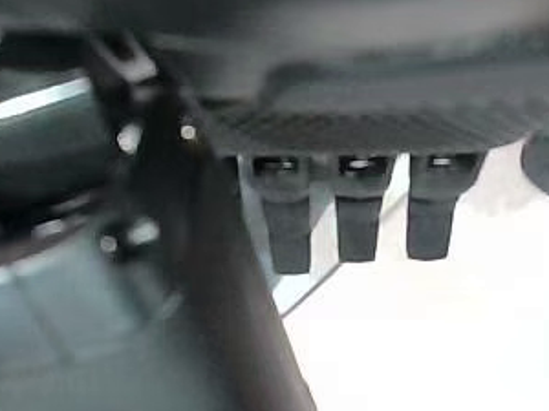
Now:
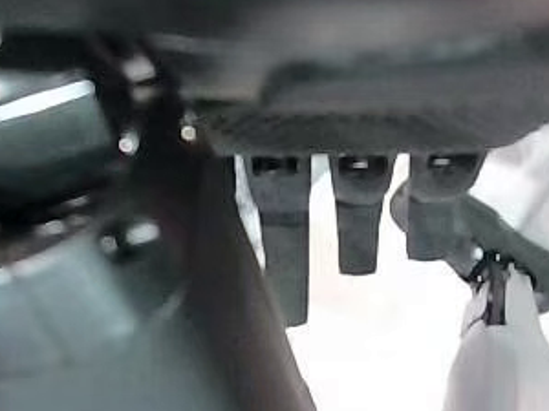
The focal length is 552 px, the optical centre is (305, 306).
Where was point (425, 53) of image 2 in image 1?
on the gripper
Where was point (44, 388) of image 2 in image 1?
on the gripper
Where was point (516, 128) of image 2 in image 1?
on the gripper
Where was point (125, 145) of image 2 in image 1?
on the gripper
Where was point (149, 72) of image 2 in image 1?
on the gripper
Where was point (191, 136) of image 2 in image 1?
on the gripper
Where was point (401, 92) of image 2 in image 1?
on the gripper
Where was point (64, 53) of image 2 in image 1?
on the gripper
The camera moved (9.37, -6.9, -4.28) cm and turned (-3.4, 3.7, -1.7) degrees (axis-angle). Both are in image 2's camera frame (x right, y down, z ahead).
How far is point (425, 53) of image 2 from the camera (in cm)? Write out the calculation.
Match in image 1: it moves with the camera, so can't triangulate
Depth by eye ≈ 4.9 cm
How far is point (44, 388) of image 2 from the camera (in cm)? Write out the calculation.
Match in image 1: it moves with the camera, so can't triangulate
Depth by eye ≈ 5.2 cm
